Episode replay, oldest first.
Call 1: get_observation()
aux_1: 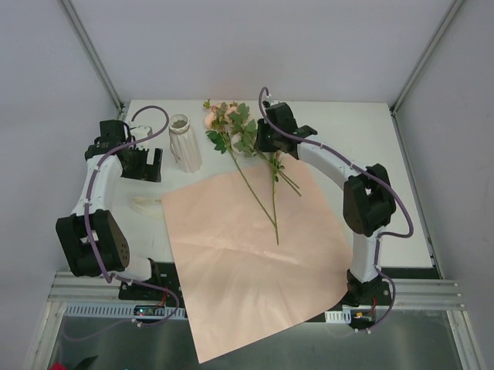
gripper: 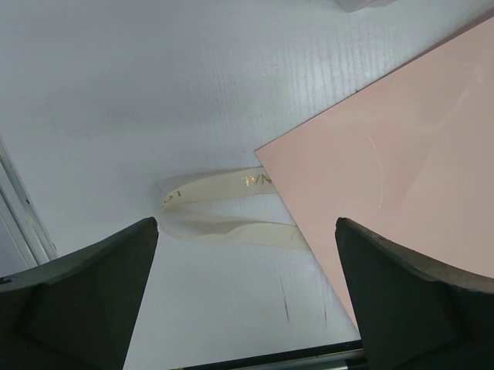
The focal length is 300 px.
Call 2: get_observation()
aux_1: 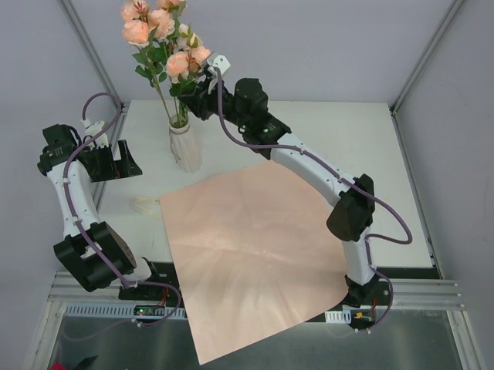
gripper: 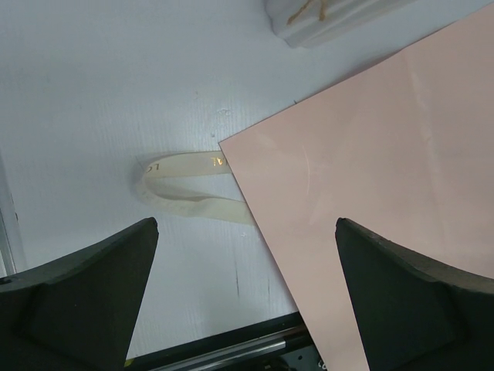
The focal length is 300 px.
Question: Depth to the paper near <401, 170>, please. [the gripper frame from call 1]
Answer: Depth: 26.5 cm.

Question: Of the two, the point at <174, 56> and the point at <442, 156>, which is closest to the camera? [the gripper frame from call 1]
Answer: It's the point at <174, 56>.

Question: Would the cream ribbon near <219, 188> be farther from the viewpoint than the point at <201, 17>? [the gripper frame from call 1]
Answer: Yes.

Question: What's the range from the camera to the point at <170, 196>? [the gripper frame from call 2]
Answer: It's about 31.2 cm away.

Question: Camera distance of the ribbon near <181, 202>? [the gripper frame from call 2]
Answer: Roughly 31.5 cm.

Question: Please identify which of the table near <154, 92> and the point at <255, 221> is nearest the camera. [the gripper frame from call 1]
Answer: The table near <154, 92> sits closer.

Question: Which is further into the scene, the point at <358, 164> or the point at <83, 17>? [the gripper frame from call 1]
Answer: The point at <358, 164> is the more distant one.

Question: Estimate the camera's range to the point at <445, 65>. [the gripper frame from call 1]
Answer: 23.3 cm, roughly.

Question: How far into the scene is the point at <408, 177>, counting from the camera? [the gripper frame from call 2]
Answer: Its depth is about 41.8 cm.

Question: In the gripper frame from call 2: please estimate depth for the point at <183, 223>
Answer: Around 32.8 cm.

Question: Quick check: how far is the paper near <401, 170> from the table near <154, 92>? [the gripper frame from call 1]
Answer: 21.7 cm

